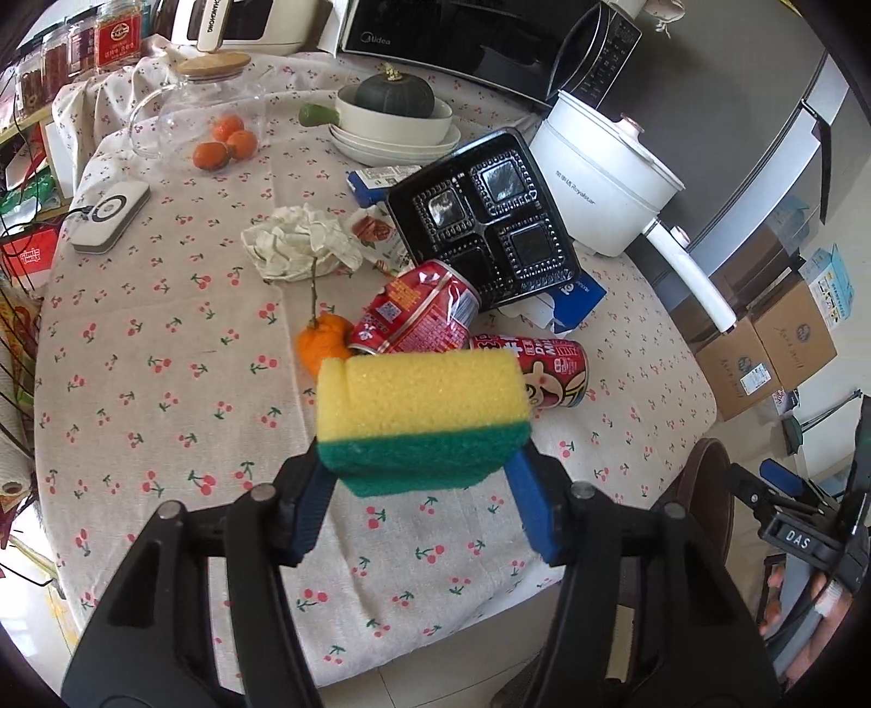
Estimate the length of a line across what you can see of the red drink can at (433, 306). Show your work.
Actual size ≈ 7.3 cm
Opposite edges: (366, 308), (480, 305)
Size in pixels = sqrt((480 - 366)^2 + (308 - 305)^2) = 114 px
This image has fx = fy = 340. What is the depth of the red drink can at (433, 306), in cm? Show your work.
Depth = focal length * actual size / size in pixels = 340 * 7.3 / 114 = 21.8 cm
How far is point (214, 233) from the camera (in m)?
0.24
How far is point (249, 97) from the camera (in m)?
0.32
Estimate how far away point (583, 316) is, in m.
0.27
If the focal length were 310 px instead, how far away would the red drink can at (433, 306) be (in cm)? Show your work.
Depth = focal length * actual size / size in pixels = 310 * 7.3 / 114 = 19.9 cm
